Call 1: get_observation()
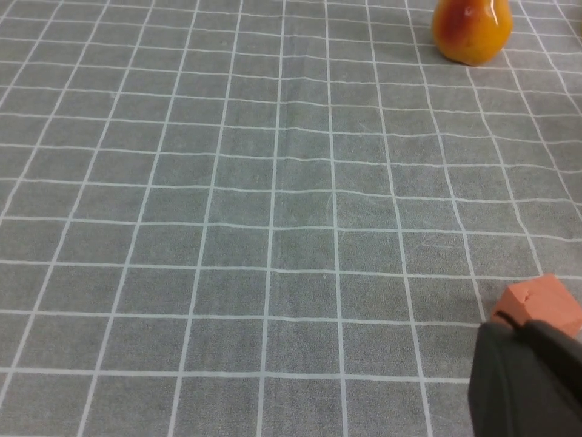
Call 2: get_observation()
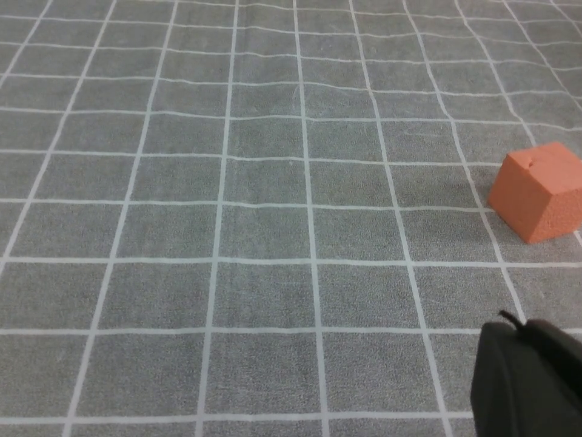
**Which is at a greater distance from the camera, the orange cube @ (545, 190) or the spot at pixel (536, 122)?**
the spot at pixel (536, 122)

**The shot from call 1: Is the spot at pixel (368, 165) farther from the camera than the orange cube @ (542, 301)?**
yes

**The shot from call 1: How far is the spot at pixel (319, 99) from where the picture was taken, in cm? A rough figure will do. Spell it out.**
fifty-one centimetres

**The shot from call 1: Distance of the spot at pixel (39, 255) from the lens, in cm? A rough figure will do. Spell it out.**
thirty-seven centimetres

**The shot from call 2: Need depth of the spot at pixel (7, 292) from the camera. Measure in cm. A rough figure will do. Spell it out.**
twenty-four centimetres

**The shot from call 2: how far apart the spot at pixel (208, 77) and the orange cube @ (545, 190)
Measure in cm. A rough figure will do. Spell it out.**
twenty-three centimetres

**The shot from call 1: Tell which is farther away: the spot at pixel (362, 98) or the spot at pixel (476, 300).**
the spot at pixel (362, 98)

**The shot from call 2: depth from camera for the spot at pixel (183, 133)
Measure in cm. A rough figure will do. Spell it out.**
thirty-three centimetres

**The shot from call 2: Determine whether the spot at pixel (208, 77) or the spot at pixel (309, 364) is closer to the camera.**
the spot at pixel (309, 364)

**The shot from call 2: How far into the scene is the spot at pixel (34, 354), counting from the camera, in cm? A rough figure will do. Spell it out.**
twenty-two centimetres

